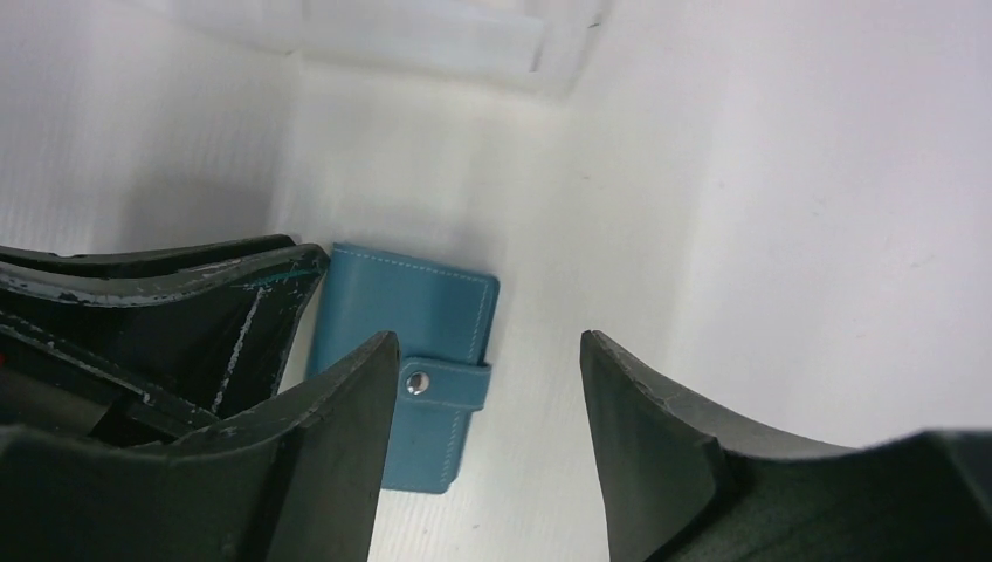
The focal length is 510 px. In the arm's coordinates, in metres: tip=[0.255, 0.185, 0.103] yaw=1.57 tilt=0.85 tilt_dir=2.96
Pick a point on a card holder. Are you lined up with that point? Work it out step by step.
Card holder: pixel (421, 299)
Spot straight below the gripper: (454, 310)
Gap right in the image ≈ -0.015 m
Gap up in the image ≈ 0.005 m
Image right, in the arm's axes = (cos(yaw), sin(yaw)) = (cos(1.57), sin(1.57)) = (0.001, 1.000)
Image up, in the arm's axes = (-sin(yaw), cos(yaw)) = (-1.000, 0.001)
Move = gap right × image right + gap up × image up = -0.015 × (0.001, 1.000) + 0.005 × (-1.000, 0.001) = (-0.005, -0.015) m
Target = tip + move = (0.255, 0.185) + (-0.005, -0.015) = (0.250, 0.170) m
Distance to move = √((-0.005)² + (-0.015)²) = 0.016 m
Lined up (within 0.02 m)? 0.016 < 0.02, so yes
